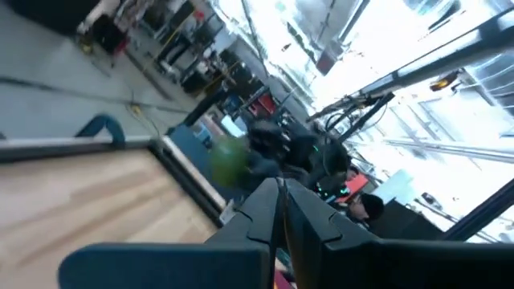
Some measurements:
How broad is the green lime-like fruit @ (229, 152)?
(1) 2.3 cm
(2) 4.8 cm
(2) 4.8 cm
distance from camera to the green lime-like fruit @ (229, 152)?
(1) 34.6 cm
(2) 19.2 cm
(1) 34.6 cm
